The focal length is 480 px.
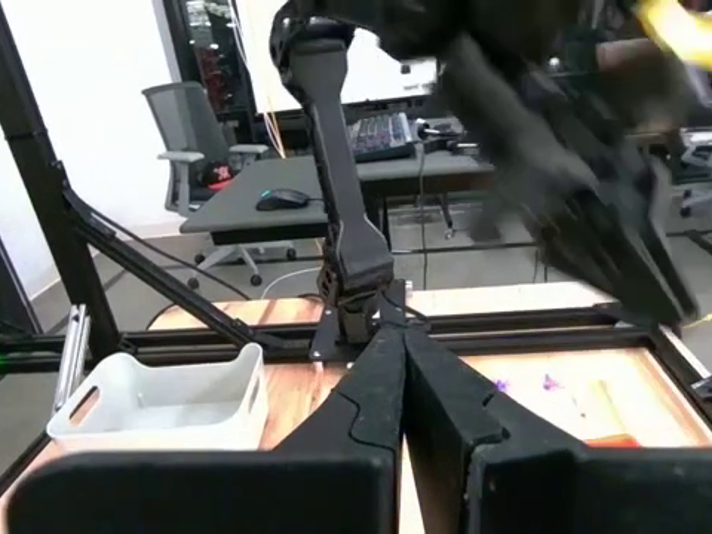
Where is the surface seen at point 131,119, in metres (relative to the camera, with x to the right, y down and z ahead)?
(-1.512, -0.994, 3.229)

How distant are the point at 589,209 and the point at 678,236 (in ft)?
10.147

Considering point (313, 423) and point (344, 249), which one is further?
point (344, 249)

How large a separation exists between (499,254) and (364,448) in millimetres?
2883

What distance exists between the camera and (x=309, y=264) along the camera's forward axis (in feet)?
9.777

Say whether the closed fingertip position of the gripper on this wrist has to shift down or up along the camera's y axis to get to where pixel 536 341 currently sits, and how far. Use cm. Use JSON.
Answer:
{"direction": "down", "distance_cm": 7.8}

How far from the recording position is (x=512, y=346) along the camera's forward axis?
2.028 feet

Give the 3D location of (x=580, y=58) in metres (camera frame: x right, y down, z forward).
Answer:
(0.122, -0.113, 0.256)

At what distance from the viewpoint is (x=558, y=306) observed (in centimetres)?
69.3

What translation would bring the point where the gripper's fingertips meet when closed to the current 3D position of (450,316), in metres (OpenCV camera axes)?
(0.123, 0.052, 0.573)

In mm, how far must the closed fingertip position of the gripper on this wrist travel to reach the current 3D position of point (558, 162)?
163

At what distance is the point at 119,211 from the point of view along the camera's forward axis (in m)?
3.278

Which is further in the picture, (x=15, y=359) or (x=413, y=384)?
(x=15, y=359)

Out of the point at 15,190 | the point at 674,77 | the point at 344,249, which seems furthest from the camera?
the point at 15,190

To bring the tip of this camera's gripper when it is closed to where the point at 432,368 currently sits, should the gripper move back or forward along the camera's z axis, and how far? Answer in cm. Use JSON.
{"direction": "back", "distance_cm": 2.6}

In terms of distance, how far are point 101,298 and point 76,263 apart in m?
0.061

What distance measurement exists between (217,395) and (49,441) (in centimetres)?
20.0

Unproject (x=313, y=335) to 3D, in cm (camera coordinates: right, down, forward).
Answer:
(-6.0, 9.9, 68.7)

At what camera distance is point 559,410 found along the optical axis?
0.517 m

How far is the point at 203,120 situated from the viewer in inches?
111.24

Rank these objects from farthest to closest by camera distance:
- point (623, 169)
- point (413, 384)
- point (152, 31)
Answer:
point (152, 31) > point (623, 169) > point (413, 384)

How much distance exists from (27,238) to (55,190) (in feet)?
8.533

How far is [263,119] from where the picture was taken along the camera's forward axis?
118.18 inches

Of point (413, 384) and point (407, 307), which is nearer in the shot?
point (413, 384)

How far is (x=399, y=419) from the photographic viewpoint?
0.222 feet

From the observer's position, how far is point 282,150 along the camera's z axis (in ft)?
9.422

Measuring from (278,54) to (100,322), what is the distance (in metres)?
0.430
